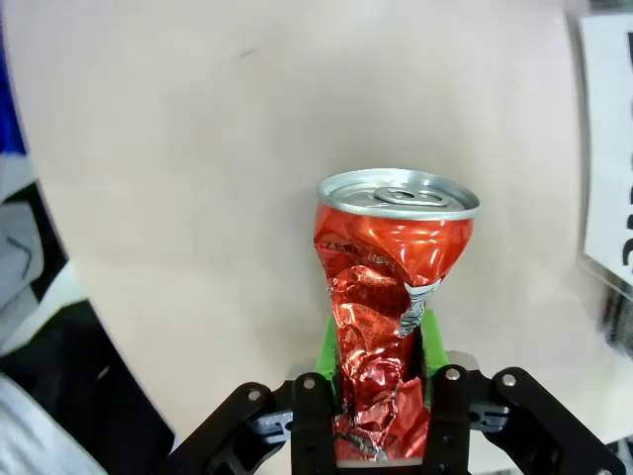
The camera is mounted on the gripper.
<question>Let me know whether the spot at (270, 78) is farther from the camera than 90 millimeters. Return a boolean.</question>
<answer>true</answer>
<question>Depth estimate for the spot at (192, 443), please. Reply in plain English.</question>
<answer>The distance from the camera to the spot at (192, 443) is 80 millimeters.</answer>
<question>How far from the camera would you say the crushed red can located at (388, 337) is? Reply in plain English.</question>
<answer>The range from the camera to the crushed red can located at (388, 337) is 111 millimeters.</answer>
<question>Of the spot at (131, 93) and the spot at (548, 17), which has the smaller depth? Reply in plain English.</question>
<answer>Checking the spot at (131, 93) against the spot at (548, 17), the one with less depth is the spot at (548, 17).</answer>
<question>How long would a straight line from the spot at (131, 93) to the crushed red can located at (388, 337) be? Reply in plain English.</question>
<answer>As the crow flies, the spot at (131, 93) to the crushed red can located at (388, 337) is 158 millimeters.</answer>
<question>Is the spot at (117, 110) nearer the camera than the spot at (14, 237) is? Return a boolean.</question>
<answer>true</answer>
